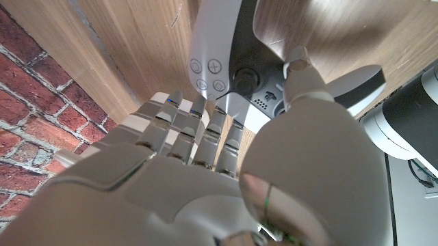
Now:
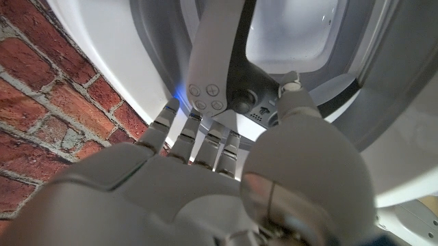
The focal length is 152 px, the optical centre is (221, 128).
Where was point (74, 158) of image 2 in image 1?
[43, 170]
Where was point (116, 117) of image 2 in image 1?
[82, 134]
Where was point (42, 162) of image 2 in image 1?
[15, 176]
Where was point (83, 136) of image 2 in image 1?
[51, 153]
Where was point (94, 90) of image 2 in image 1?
[63, 117]
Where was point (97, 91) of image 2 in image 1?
[66, 117]
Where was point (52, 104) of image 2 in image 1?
[26, 133]
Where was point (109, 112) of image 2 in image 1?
[76, 132]
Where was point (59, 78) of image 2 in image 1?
[32, 112]
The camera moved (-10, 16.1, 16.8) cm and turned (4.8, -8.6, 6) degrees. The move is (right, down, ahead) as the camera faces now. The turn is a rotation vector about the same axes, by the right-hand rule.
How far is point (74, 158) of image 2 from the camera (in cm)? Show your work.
In image 1: (43, 170)
Lens distortion: small
Without the rotation = (43, 170) rotated by (-4.8, 8.6, -6) degrees = (90, 192)
Shift in y = 192 - 158 = 34 px
Pixels from centre = 192 - 128 = 64 px
Depth = (focal length * move down - pixels from centre * move ahead) / shift = (152 * 16.1 - 64 * 16.8) / 34 = (2447.2 - 1075.2) / 34 = 1372 / 34 = 40.4 cm
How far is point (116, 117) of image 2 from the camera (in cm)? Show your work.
In image 1: (82, 134)
Lens distortion: small
Without the rotation = (82, 134) rotated by (-4.8, 8.6, -6) degrees = (120, 157)
Shift in y = 157 - 117 = 40 px
Pixels from centre = 157 - 128 = 29 px
Depth = (focal length * move down - pixels from centre * move ahead) / shift = (152 * 16.1 - 29 * 16.8) / 40 = (2447.2 - 487.2) / 40 = 1960 / 40 = 49.0 cm
